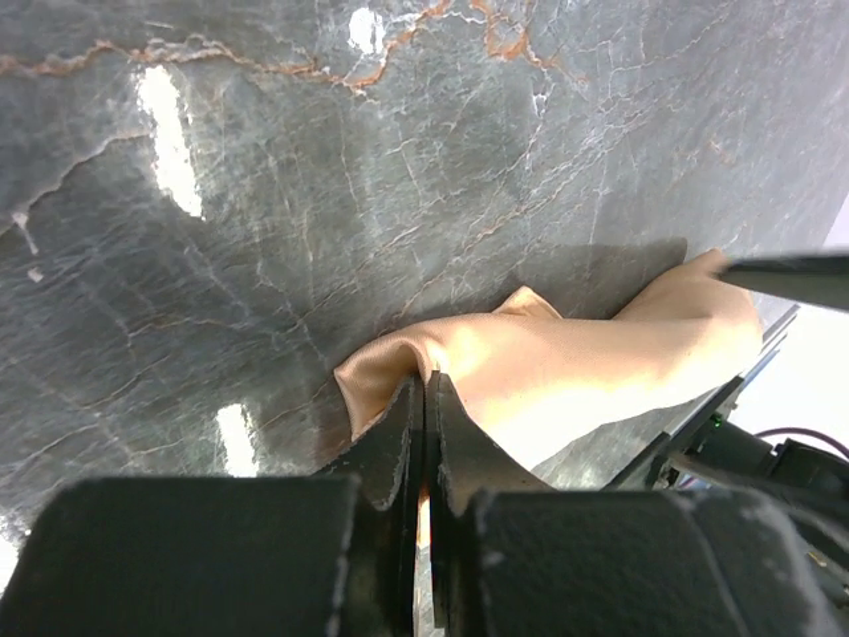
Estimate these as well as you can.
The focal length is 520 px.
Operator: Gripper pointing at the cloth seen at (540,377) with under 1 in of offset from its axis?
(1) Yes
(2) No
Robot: 2
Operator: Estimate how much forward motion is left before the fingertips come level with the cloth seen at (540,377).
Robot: 1.4 cm
